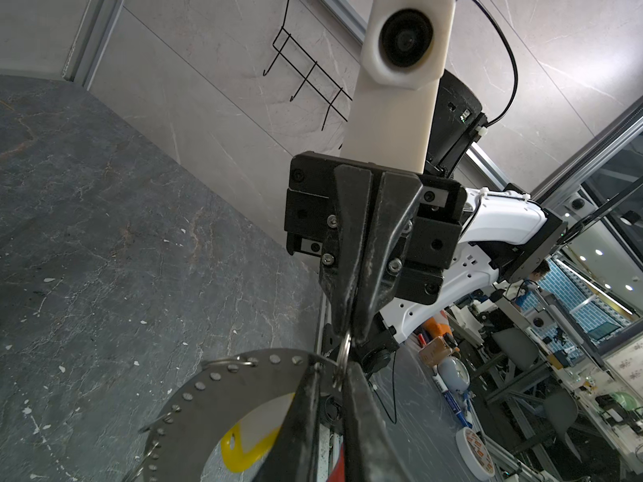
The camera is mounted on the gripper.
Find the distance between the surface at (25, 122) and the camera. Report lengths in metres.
about 0.442 m
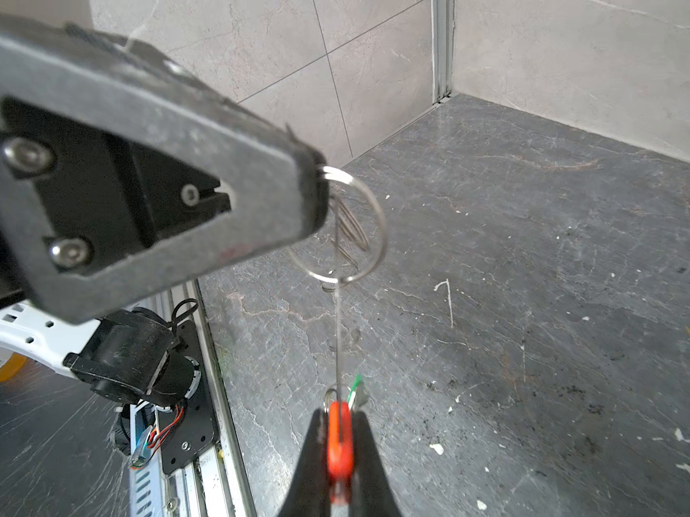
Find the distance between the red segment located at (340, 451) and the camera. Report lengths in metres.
about 0.073 m
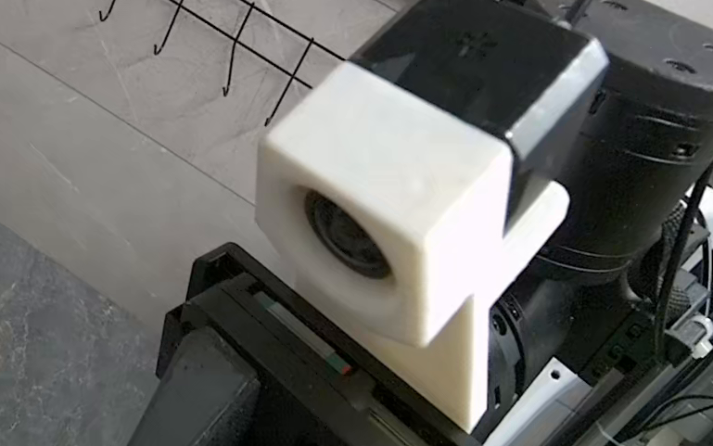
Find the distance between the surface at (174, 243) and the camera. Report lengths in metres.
about 0.773 m
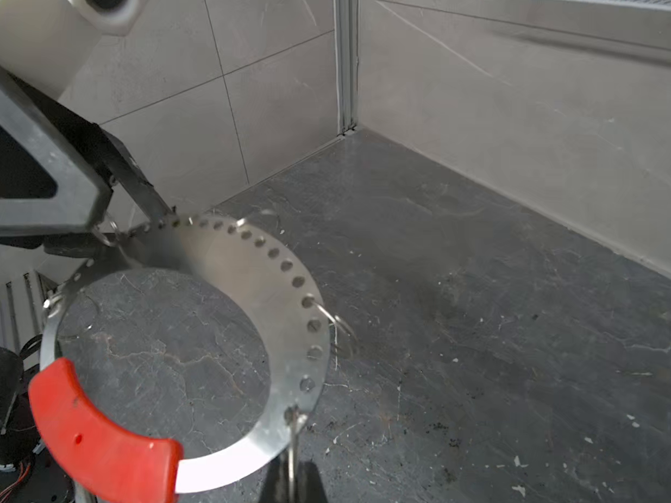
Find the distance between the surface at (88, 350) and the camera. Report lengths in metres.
about 0.483 m
